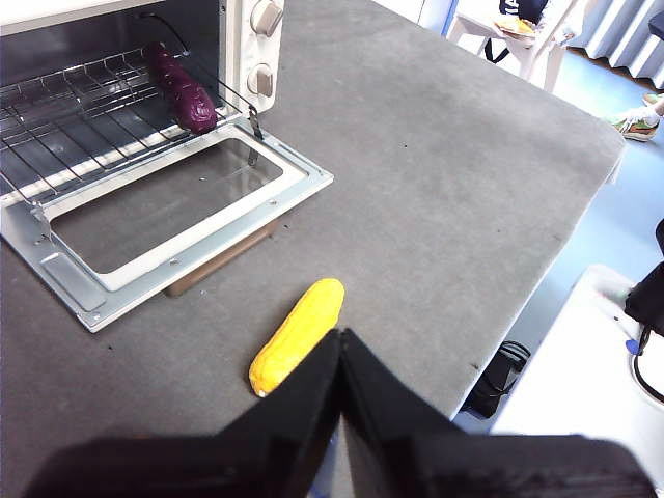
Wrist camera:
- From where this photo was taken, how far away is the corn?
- 409 mm
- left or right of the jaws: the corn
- left
